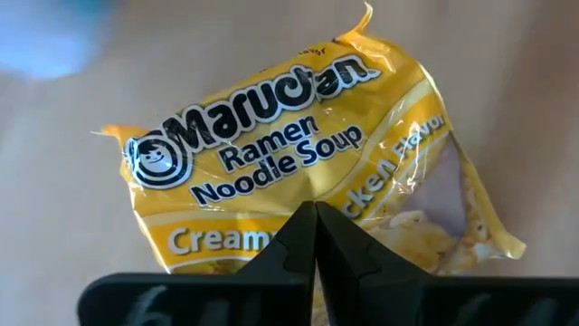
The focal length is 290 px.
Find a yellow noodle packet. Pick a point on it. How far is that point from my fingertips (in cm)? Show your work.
Where the fingertips would meet: pixel (318, 216), depth ≈ 11.0 cm
Yellow noodle packet: pixel (298, 172), depth ≈ 10.7 cm
Forward = object depth - fingertip depth = 10.7 - 11.0 = -0.3 cm
Right of the fingertips ≈ -0.7 cm
Down from the fingertips ≈ -1.7 cm
Straight-line distance = √(forward² + right² + down²) = √((-0.3)² + (-0.7)² + (-1.7)²) = 1.9 cm
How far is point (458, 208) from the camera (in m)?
0.116
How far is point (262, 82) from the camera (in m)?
0.107
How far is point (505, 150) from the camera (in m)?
0.130
